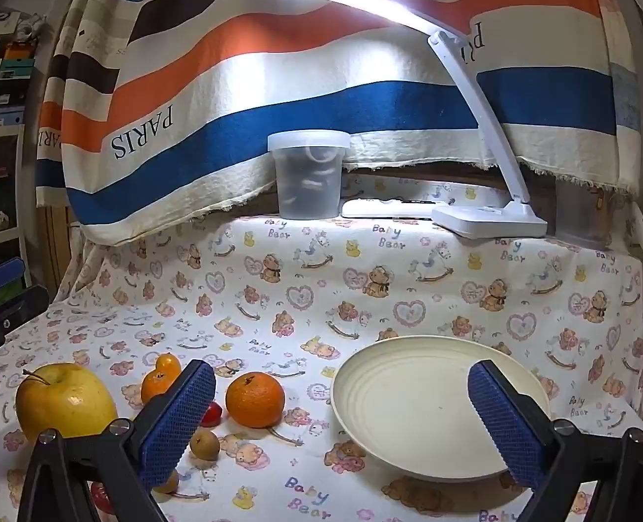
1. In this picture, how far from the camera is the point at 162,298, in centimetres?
I'd estimate 45.1 centimetres.
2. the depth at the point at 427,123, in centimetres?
Approximately 35.1 centimetres.
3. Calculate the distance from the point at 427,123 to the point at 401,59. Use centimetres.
Roughly 9.3 centimetres in a straight line.
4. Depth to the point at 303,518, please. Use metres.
It's about 0.137 metres away.
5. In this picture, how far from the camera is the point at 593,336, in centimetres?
Roughly 22.6 centimetres.
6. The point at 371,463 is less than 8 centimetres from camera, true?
no
